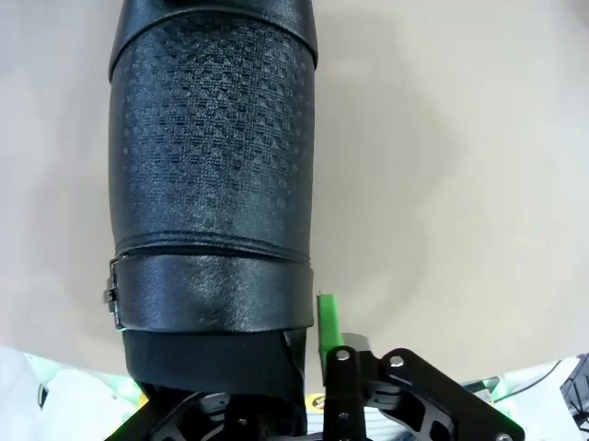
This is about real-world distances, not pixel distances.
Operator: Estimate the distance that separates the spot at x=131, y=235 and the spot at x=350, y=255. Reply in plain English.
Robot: distance from the spot at x=131, y=235 to the spot at x=350, y=255 is roughly 12.7 cm
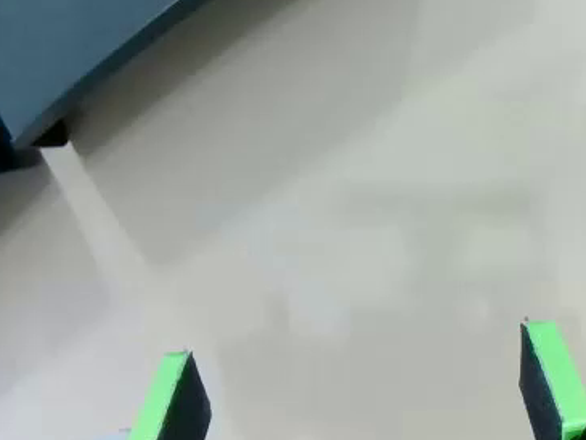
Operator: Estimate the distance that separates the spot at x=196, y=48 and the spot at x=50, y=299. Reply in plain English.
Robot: distance from the spot at x=196, y=48 to the spot at x=50, y=299 is roughly 14.8 cm
